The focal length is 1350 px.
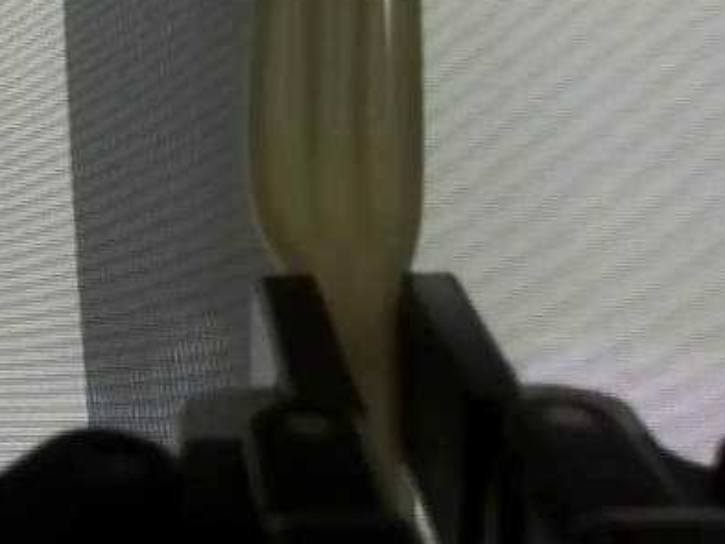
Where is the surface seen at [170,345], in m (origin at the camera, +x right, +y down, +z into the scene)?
(-0.076, 0.030, 0.535)

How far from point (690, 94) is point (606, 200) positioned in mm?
46

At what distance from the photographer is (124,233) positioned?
1.755ft

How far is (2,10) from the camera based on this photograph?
53.4 cm

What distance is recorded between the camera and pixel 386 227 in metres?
0.176

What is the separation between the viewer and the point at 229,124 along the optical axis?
1.719 ft

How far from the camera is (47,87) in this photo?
534 mm

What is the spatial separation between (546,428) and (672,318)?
0.384 meters

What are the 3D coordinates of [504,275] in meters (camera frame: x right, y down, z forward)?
(0.050, 0.001, 0.513)

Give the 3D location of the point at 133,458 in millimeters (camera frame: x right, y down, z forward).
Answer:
(-20, 16, 119)

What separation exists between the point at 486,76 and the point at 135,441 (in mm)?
399

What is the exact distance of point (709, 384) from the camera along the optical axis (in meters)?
0.503

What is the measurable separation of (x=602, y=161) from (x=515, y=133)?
31 millimetres

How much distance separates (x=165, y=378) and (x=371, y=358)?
1.274ft

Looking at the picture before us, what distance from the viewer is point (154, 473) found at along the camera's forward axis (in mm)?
116

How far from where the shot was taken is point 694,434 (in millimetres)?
506

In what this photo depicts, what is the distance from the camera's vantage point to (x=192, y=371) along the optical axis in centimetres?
53.5

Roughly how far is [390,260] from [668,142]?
0.340 meters
